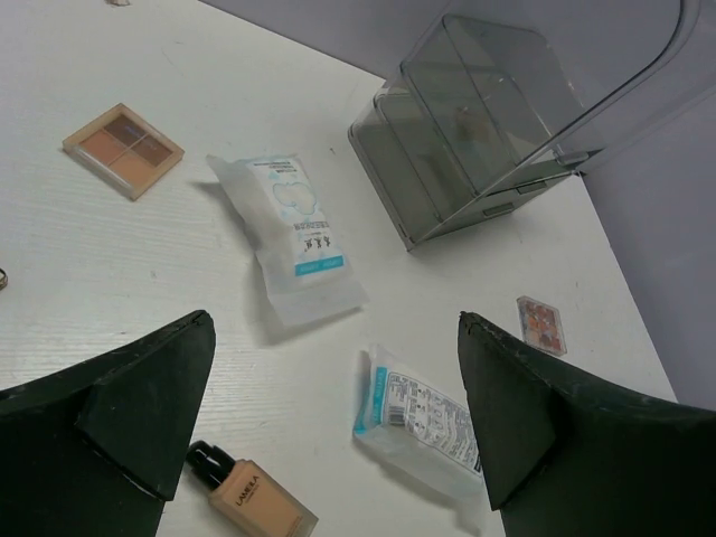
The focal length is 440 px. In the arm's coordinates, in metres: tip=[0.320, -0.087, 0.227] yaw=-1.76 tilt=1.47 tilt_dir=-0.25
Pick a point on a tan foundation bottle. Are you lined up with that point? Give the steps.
Tan foundation bottle: pixel (260, 506)
Spot straight below the gripper: (179, 437)
Error right in the image ≈ 0.053 m
Error up in the image ≈ -0.042 m
Image right, in the arm's axes = (cos(yaw), sin(yaw)) = (cos(-1.76), sin(-1.76)) = (-0.188, -0.982)
Image up, in the arm's axes = (-sin(yaw), cos(yaw)) = (0.982, -0.188)
Move = error right × image right + error up × image up = 0.053 × (-0.188, -0.982) + (-0.042) × (0.982, -0.188) = (-0.051, -0.044) m
Goal = tip + move = (0.320, -0.087) + (-0.051, -0.044) = (0.269, -0.131) m
Length of the move = √((-0.051)² + (-0.044)²) = 0.067 m
Lined up (within 0.02 m)? 0.067 ≥ 0.02, so no
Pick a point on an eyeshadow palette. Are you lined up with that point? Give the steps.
Eyeshadow palette: pixel (120, 145)
Spot straight below the gripper: (179, 437)
Error right in the image ≈ -0.100 m
Error up in the image ≈ 0.220 m
Image right, in the arm's axes = (cos(yaw), sin(yaw)) = (cos(-1.76), sin(-1.76)) = (-0.188, -0.982)
Image up, in the arm's axes = (-sin(yaw), cos(yaw)) = (0.982, -0.188)
Move = error right × image right + error up × image up = -0.100 × (-0.188, -0.982) + 0.220 × (0.982, -0.188) = (0.235, 0.057) m
Goal = tip + move = (0.320, -0.087) + (0.235, 0.057) = (0.555, -0.030) m
Length of the move = √(0.235² + 0.057²) = 0.242 m
Lined up (within 0.02 m)? 0.242 ≥ 0.02, so no
